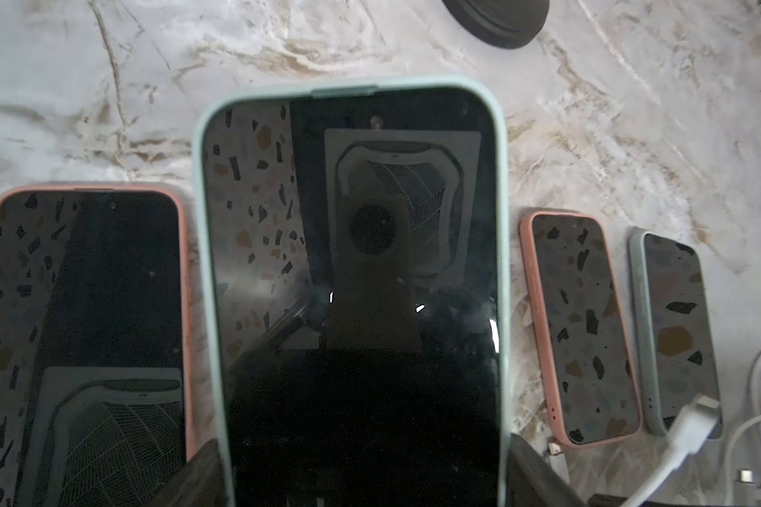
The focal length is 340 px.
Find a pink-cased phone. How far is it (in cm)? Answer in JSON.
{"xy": [577, 320], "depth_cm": 23.5}
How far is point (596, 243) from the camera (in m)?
0.258
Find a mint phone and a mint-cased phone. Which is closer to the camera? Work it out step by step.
Mint phone: at (325, 467), depth: about 8.6 cm
Mint-cased phone: at (675, 349), depth: about 26.0 cm
Comparison: 8.6 < 26.0
Answer: mint phone
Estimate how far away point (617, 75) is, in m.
0.335
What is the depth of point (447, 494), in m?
0.085
